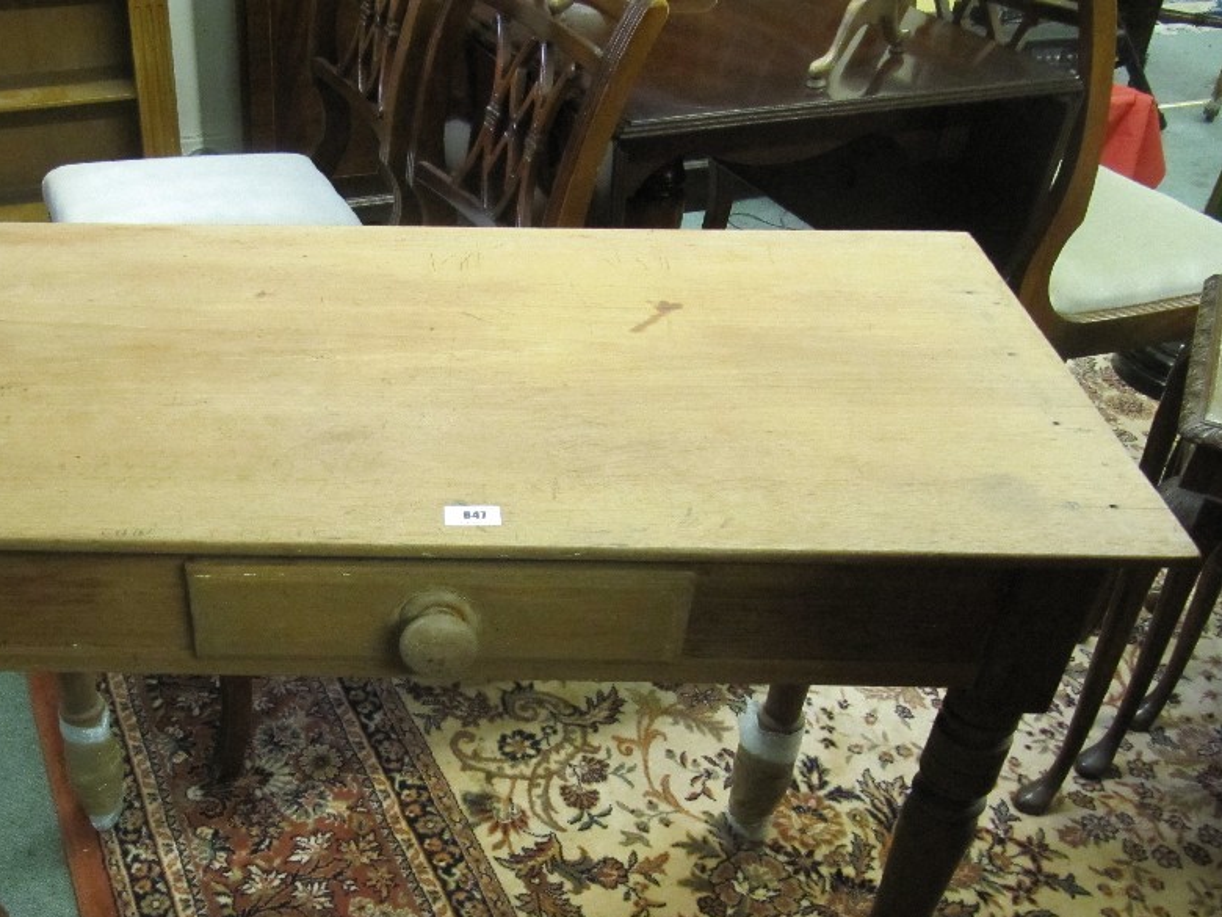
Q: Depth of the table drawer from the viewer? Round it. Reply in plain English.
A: The table drawer sits about 4 feet away.
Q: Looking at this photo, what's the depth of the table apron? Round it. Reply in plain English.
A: The table apron sits about 4 feet away.
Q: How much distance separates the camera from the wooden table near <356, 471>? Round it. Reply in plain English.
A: That's 4 feet.
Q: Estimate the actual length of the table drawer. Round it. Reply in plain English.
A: Probably 1 foot.
